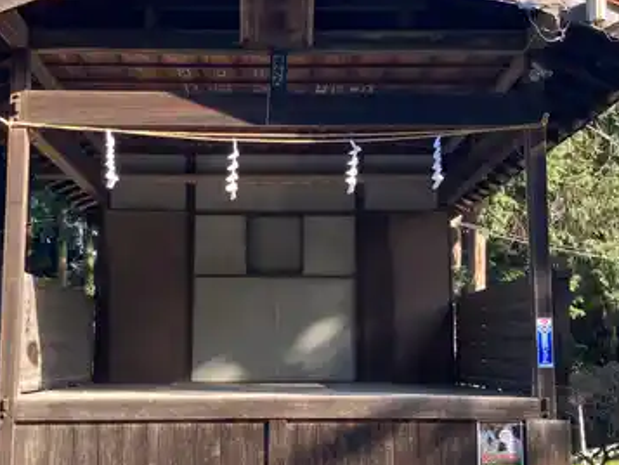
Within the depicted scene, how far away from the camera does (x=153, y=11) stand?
7.16 metres

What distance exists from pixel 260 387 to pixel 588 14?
4416mm

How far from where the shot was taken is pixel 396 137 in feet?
23.7

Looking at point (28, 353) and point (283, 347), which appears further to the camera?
point (283, 347)

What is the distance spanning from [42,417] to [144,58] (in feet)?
8.83

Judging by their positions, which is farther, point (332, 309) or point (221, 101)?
point (332, 309)

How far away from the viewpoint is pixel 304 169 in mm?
10338

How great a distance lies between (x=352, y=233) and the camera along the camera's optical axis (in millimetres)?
10549

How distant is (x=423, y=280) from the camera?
10462mm

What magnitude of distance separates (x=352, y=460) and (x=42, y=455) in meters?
1.98

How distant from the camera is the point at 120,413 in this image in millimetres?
6481

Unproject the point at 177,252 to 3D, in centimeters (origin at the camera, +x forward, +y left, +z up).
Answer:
(1044, 135, -20)

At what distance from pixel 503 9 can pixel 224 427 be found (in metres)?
3.47

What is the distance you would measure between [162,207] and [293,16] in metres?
4.07

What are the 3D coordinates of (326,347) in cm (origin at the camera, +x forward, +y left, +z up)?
(1037, -17, -117)

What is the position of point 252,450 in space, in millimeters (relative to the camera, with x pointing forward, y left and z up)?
(6558, 369, -1398)

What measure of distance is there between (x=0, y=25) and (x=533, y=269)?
388 centimetres

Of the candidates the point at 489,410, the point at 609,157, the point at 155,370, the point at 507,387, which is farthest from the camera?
the point at 609,157

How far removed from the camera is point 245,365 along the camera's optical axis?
1033 centimetres

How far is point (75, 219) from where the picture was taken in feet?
58.8

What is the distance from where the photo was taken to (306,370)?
10312 mm

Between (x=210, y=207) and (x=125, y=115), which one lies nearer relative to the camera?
(x=125, y=115)

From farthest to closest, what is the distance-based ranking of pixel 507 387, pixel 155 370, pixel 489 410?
pixel 155 370
pixel 507 387
pixel 489 410
